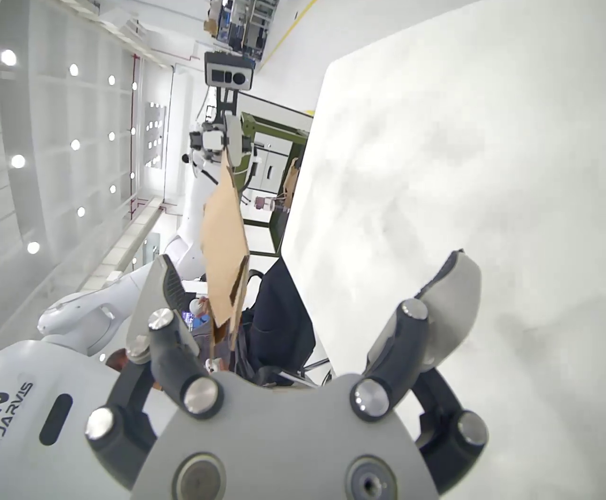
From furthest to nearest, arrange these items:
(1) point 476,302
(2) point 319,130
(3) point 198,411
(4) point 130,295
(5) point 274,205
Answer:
(5) point 274,205 > (2) point 319,130 > (4) point 130,295 > (1) point 476,302 > (3) point 198,411

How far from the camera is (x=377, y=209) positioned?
37.2cm

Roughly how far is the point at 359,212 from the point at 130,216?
25.144 feet

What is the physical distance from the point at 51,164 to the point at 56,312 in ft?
18.65

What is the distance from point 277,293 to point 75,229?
20.737 feet

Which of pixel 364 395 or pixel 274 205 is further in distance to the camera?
pixel 274 205

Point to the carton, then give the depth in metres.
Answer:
(222, 246), 0.215 metres

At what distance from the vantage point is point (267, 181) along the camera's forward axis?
1591mm

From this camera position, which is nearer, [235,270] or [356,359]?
[235,270]

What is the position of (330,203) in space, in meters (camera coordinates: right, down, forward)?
(0.086, -0.084, 0.517)

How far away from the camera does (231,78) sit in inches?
12.11

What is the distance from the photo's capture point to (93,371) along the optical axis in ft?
1.16

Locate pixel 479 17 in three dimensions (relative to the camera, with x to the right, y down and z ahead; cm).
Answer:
(21.6, -25.5, 21.9)

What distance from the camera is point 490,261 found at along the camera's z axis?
206 millimetres

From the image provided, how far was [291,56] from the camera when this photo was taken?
9.451 feet

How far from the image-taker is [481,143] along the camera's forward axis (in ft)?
0.72

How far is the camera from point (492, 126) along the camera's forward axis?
21.0cm

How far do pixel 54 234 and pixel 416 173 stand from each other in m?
6.39
